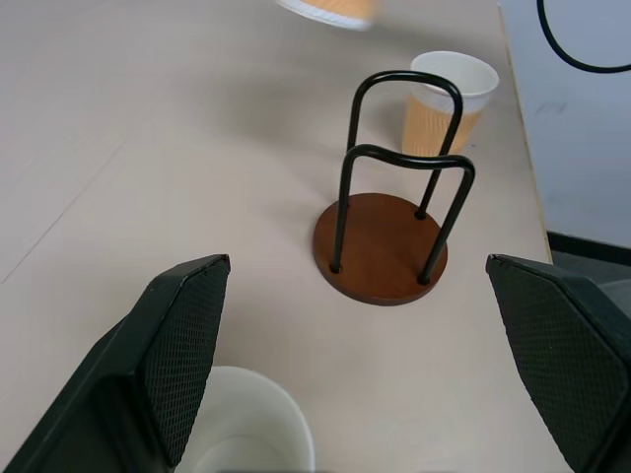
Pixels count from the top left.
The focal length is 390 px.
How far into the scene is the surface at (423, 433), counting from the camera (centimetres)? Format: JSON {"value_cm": 22.2}
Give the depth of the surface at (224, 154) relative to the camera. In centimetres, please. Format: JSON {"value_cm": 36.0}
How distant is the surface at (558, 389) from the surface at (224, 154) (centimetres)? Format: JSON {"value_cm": 33.3}
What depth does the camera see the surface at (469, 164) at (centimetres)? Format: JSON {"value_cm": 18.1}
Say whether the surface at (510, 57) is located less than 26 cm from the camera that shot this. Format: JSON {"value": false}
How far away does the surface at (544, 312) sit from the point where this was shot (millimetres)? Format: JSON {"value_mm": 78}
